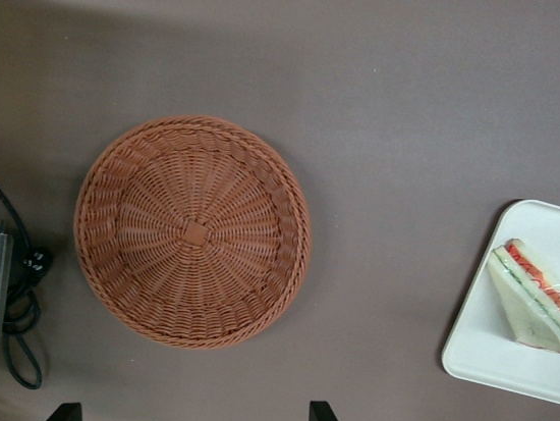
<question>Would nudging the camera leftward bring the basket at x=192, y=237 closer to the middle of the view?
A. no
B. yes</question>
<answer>B</answer>
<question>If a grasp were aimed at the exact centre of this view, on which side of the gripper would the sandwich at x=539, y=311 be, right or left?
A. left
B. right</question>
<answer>B</answer>
